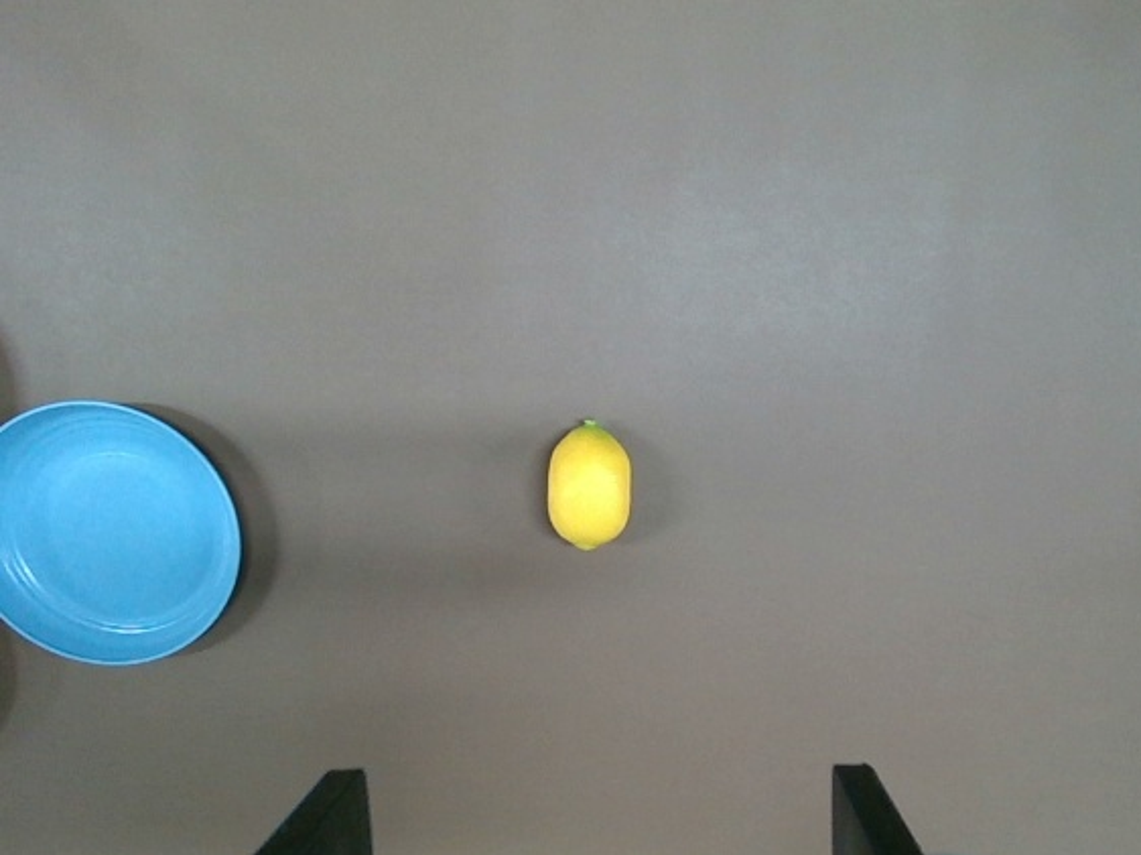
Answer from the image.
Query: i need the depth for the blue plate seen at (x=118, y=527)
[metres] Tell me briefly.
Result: The distance between the lens and the blue plate seen at (x=118, y=527) is 0.589 m.
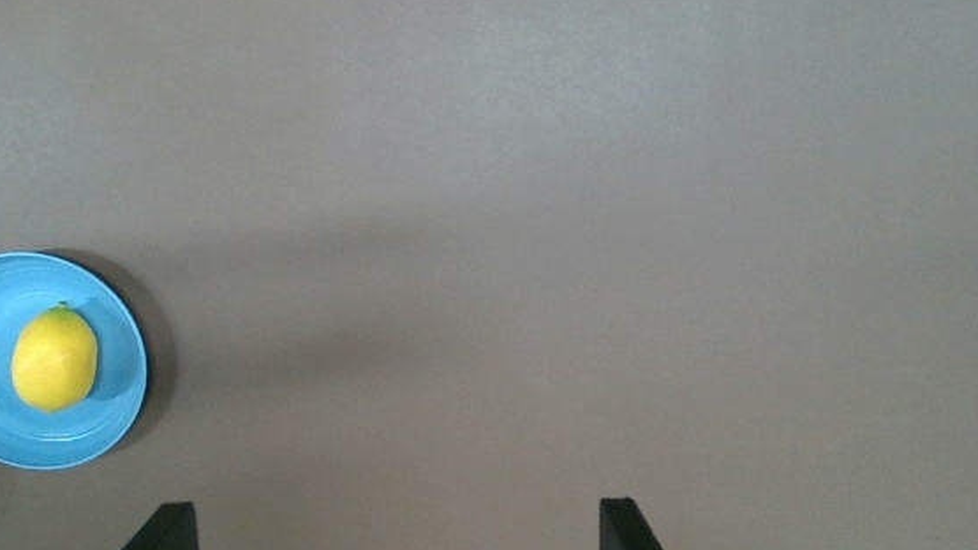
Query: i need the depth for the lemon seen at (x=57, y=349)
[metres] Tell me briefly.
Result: The distance between the lens and the lemon seen at (x=57, y=349) is 0.560 m.
